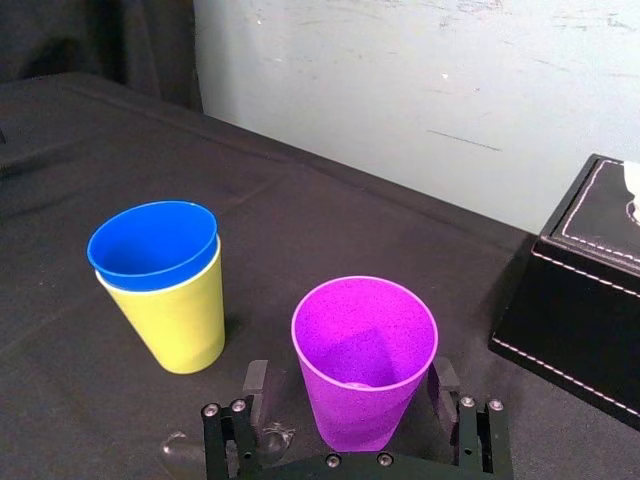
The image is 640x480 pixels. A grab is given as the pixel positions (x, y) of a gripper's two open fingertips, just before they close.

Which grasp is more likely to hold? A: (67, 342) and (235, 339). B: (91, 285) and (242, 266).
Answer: B

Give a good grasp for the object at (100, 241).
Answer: [[85, 303], [240, 253]]

